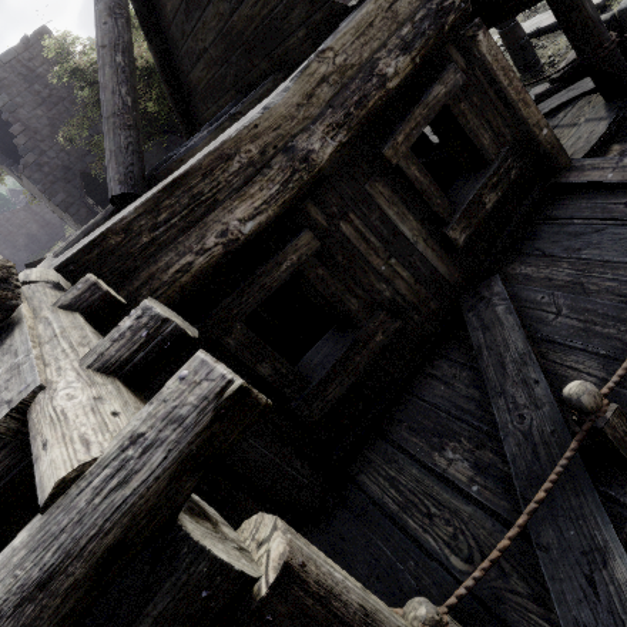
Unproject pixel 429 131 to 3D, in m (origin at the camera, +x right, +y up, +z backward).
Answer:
(2.71, 4.23, -10.21)

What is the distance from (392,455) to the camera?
4.33 m

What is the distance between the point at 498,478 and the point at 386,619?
5.51 feet

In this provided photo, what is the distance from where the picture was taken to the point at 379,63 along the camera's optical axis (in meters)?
4.17

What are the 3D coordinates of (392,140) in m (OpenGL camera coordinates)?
(0.77, 1.68, -4.27)

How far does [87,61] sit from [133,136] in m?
13.3

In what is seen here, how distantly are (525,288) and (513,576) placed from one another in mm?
2667

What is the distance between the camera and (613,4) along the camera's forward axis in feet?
37.1

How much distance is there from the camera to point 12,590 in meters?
1.38

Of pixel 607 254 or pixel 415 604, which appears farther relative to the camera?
pixel 607 254

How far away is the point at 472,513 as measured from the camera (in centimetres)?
346

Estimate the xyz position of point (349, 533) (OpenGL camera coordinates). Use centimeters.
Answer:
(32, -187, -401)

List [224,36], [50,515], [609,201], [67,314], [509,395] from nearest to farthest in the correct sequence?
[50,515] → [67,314] → [509,395] → [609,201] → [224,36]

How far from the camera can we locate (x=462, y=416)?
4.11 metres

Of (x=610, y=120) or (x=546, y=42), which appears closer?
(x=610, y=120)

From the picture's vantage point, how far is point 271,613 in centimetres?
192

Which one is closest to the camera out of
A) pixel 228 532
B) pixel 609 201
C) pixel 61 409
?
pixel 61 409

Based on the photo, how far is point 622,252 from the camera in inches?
165

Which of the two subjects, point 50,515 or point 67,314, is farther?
point 67,314

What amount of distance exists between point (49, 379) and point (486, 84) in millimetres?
4986

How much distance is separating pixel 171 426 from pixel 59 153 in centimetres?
2586

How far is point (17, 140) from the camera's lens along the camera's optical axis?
21.9m

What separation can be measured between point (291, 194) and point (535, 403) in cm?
267
